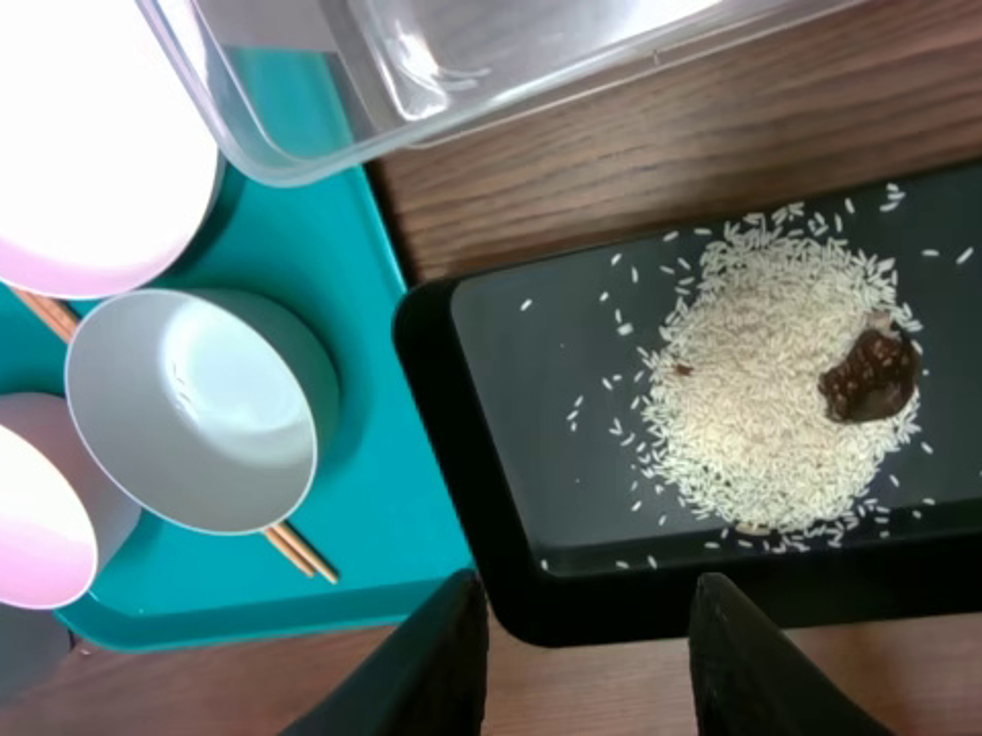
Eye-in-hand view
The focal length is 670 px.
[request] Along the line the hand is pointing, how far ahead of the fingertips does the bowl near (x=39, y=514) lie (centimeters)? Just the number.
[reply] 21.5
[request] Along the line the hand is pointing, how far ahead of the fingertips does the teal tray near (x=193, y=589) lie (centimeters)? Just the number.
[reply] 23.3
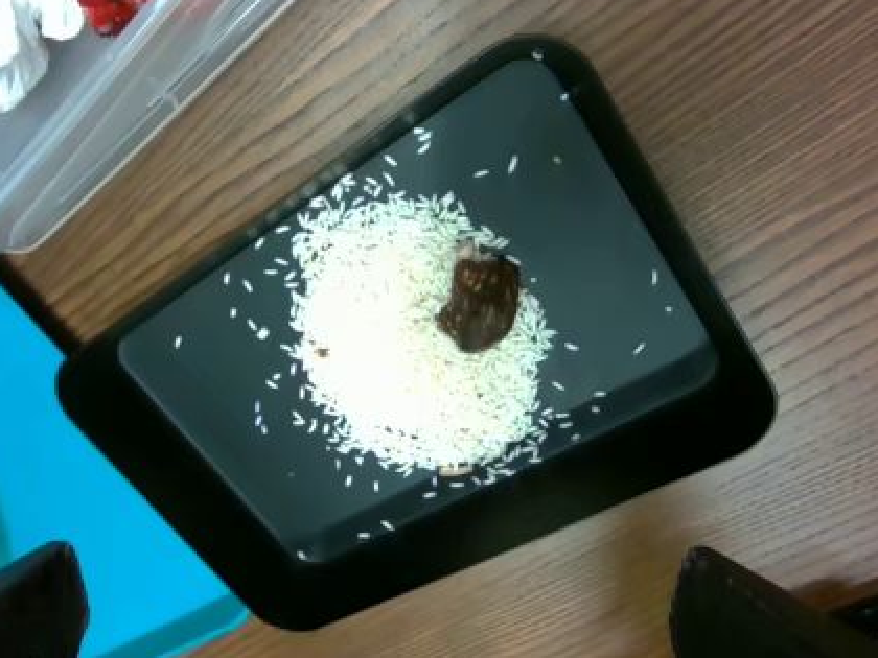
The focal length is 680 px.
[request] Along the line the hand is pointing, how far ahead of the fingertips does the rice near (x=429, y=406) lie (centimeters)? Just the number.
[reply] 21.4
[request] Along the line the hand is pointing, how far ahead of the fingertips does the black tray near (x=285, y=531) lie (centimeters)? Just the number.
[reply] 23.0
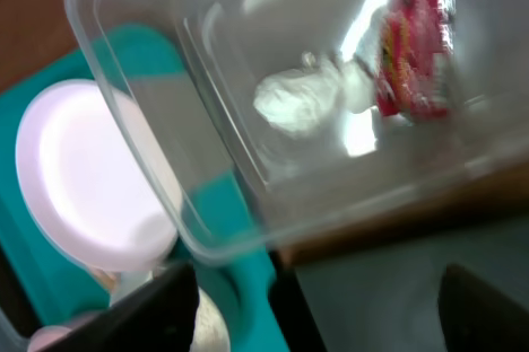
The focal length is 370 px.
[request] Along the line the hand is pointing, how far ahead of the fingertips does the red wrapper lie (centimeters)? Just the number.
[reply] 17.3
